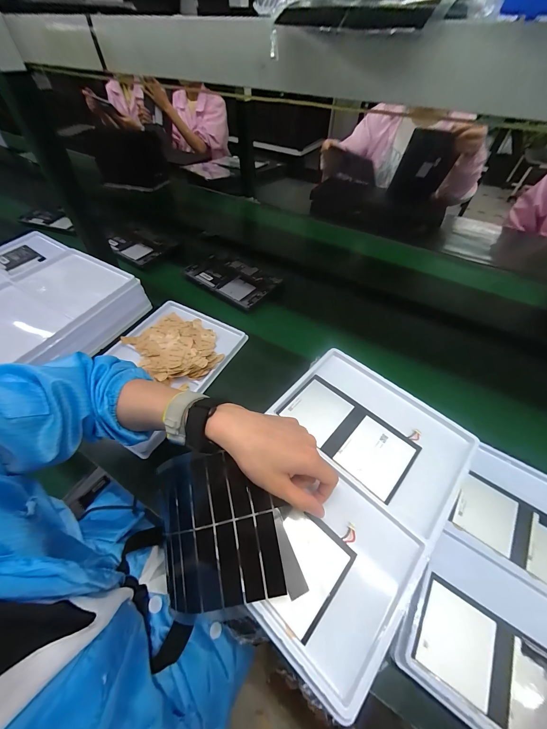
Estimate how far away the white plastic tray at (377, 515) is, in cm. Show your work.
Endpoints: (416, 398), (294, 672)
Real size: about 37.5 cm
Apparent size = sqrt((416 - 294)^2 + (672 - 398)^2) = 300 px
Focal length: about 270 px
Distance from the camera = focal length * real size / apparent size = 270 * 37.5 / 300 = 33.8 cm
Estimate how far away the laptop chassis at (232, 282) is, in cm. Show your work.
Endpoints: (185, 272), (281, 282)
Real size: about 27.7 cm
Apparent size = sqrt((281 - 185)^2 + (282 - 272)^2) = 97 px
Distance from the camera = focal length * real size / apparent size = 270 * 27.7 / 97 = 77.1 cm
